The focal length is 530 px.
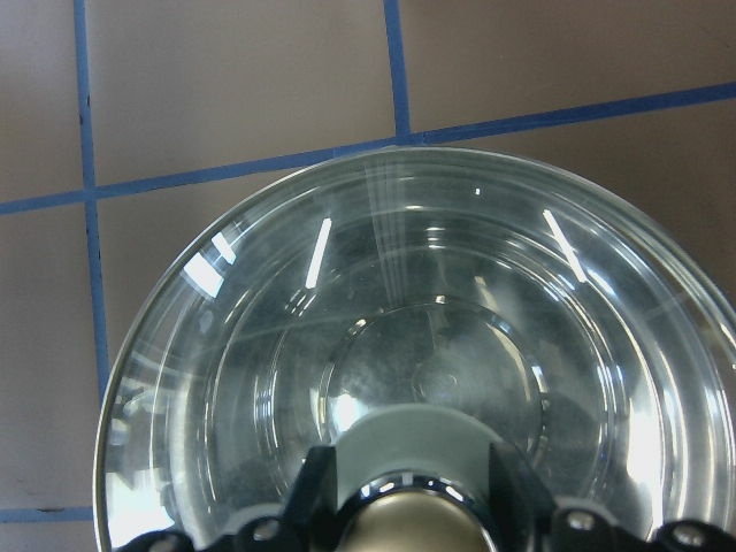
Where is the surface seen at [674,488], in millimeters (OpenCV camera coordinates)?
(124, 90, 219)

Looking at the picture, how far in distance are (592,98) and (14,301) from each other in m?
0.45

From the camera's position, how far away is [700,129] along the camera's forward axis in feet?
1.08

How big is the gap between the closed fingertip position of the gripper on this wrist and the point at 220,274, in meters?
0.12

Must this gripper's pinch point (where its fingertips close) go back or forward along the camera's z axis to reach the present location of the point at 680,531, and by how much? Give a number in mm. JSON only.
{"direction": "back", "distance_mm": 56}

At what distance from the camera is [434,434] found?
0.545 ft

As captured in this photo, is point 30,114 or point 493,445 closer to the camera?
point 493,445

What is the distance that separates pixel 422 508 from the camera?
5.45 inches

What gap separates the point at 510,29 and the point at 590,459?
271 mm

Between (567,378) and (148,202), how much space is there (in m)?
0.31

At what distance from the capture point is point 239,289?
0.797 ft

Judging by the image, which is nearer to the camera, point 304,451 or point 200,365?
point 200,365

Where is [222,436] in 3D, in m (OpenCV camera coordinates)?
(-0.073, 0.079, 0.254)

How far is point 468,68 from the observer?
1.173 ft

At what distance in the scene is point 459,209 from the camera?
0.24 m

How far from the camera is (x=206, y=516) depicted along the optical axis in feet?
0.79

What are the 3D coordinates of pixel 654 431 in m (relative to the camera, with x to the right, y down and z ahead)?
(0.122, 0.069, 0.230)

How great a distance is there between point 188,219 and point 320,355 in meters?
0.17

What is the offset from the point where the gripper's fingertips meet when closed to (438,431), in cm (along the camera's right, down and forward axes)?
(0.9, -1.0, 0.7)

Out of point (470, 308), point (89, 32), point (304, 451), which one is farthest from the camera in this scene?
point (89, 32)

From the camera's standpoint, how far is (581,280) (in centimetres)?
23.8

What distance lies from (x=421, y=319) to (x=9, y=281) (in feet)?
1.09

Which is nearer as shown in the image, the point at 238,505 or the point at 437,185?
the point at 437,185

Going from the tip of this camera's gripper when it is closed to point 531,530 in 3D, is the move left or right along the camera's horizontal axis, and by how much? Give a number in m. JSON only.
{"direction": "right", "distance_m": 0.024}

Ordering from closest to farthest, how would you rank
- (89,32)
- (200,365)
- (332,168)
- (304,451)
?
1. (332,168)
2. (200,365)
3. (304,451)
4. (89,32)

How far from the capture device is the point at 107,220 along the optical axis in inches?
15.78

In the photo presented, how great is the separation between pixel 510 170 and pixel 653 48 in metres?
0.20
